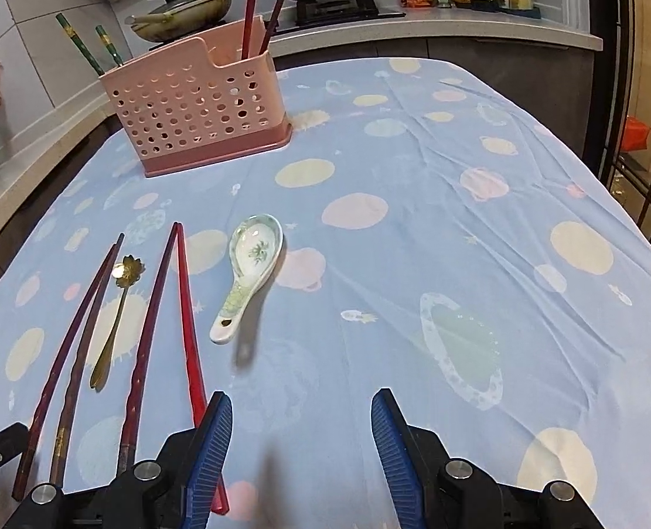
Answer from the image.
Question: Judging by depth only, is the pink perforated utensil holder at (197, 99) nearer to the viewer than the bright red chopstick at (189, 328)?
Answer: No

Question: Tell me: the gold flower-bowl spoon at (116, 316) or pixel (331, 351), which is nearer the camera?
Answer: Pixel (331, 351)

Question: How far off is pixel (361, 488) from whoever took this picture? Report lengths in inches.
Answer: Roughly 5.1 in

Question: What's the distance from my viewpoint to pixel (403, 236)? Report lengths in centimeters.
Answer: Roughly 23.9 cm

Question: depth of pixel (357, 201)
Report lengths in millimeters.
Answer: Roughly 276 mm

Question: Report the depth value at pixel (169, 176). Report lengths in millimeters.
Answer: Roughly 389 mm

